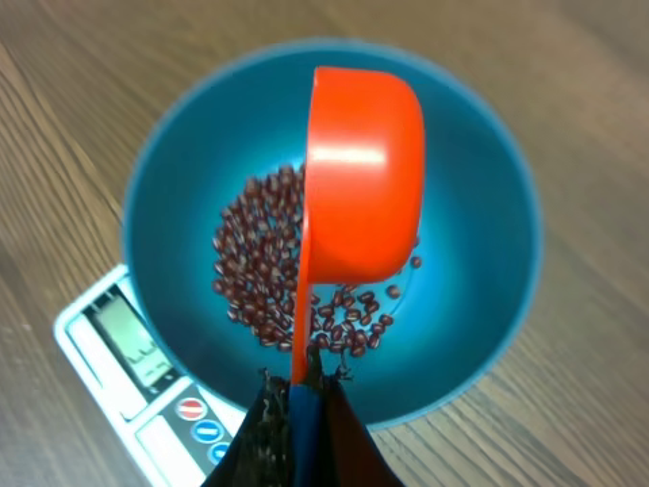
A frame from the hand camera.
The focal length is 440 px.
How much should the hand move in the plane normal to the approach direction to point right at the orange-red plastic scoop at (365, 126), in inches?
right 0.5 inches and up 2.1 inches
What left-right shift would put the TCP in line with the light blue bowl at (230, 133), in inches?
left 1.8 inches
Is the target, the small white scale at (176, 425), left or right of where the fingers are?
left
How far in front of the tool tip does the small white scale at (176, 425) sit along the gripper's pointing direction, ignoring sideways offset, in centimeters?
9.6 centimeters
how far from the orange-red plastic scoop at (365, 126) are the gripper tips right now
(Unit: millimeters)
63 millimeters
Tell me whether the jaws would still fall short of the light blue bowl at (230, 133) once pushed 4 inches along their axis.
yes
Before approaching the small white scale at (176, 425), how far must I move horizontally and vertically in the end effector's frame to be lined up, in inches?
left 2.9 inches and down 4.4 inches
